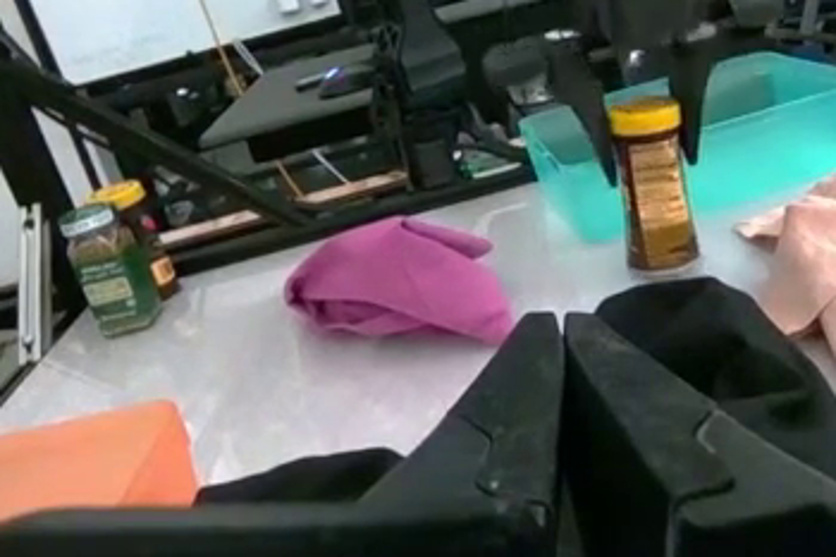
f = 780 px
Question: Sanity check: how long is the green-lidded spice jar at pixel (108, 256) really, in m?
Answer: Taking its longest dimension, the green-lidded spice jar at pixel (108, 256) measures about 0.109 m.

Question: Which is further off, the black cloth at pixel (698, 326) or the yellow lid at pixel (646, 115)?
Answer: Of the black cloth at pixel (698, 326) and the yellow lid at pixel (646, 115), the one farther from the camera is the yellow lid.

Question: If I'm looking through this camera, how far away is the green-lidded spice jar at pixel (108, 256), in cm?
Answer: From the viewpoint of this photo, the green-lidded spice jar at pixel (108, 256) is 63.9 cm away.

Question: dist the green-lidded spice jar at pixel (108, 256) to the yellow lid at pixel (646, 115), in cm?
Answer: The real-world distance between the green-lidded spice jar at pixel (108, 256) and the yellow lid at pixel (646, 115) is approximately 45.2 cm.

